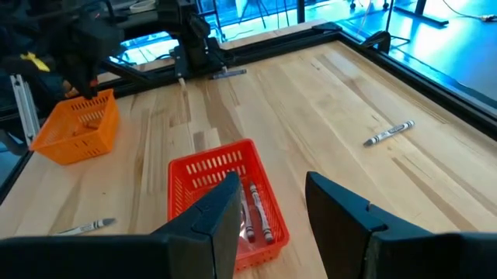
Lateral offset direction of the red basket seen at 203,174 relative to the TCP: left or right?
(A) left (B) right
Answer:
A
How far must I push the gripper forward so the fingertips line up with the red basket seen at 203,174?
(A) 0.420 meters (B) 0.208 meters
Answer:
B
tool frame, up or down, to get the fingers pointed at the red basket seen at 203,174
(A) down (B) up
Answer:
A
